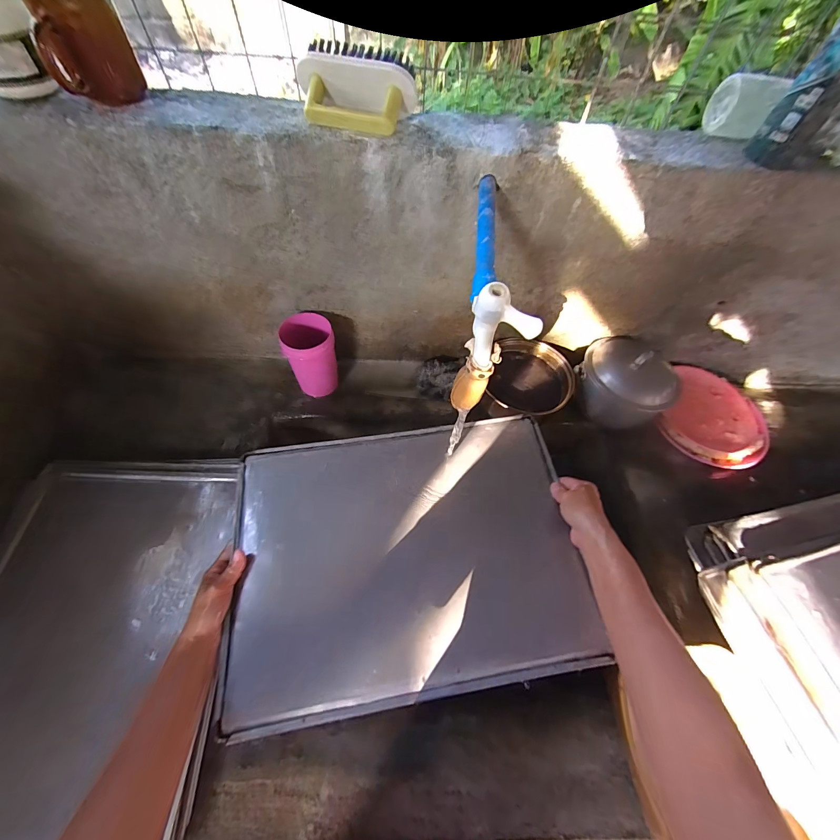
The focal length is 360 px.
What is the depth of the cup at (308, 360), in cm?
64.9
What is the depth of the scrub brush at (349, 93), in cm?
41.0
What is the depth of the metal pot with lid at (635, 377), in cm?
66.6
